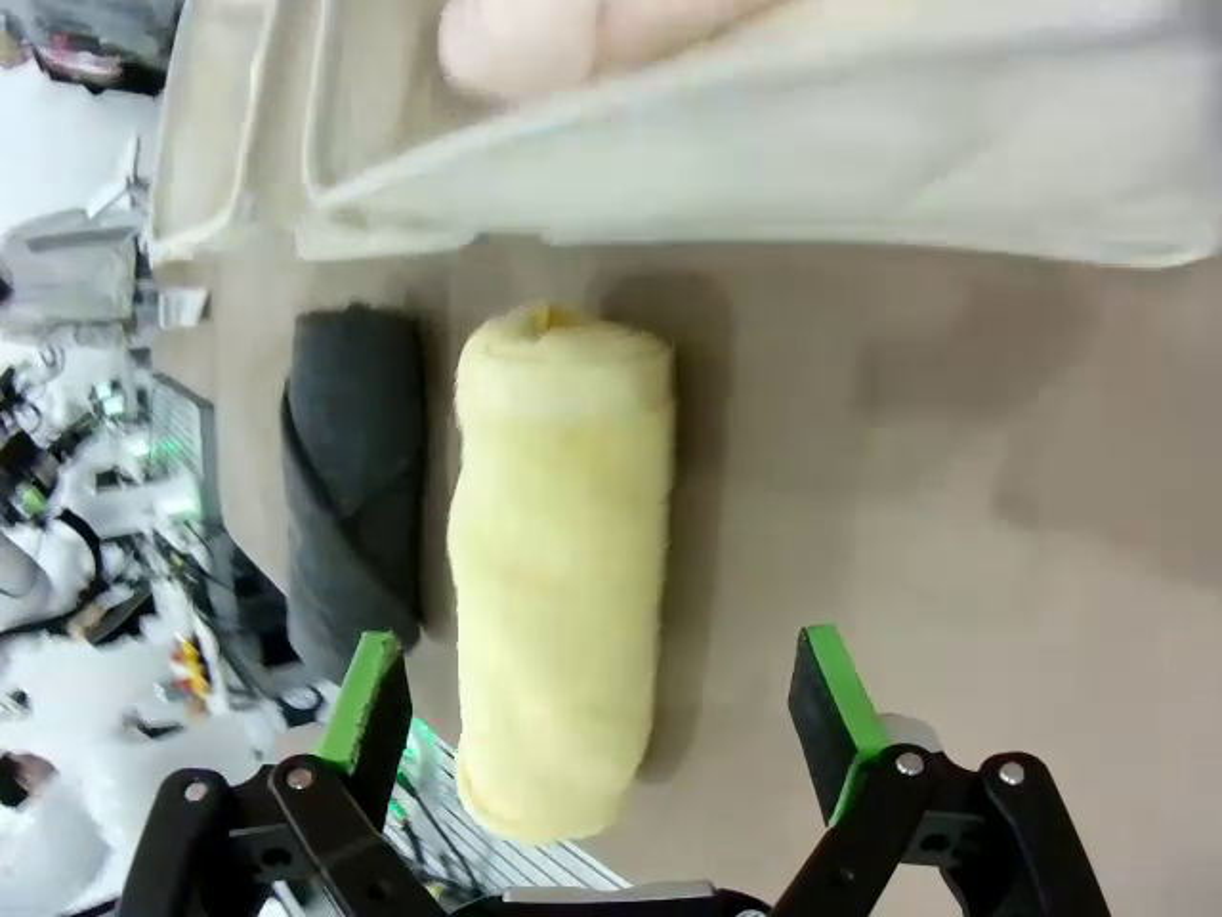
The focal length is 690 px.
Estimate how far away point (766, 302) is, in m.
0.233
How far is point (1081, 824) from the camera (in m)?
0.165
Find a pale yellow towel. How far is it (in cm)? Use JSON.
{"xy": [558, 575], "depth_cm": 23.5}
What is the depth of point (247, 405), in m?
0.644
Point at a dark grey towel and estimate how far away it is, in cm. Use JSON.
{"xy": [354, 480], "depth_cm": 35.8}
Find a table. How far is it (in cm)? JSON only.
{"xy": [955, 440], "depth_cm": 19.2}
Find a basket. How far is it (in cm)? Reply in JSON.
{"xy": [860, 182], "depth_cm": 13.5}
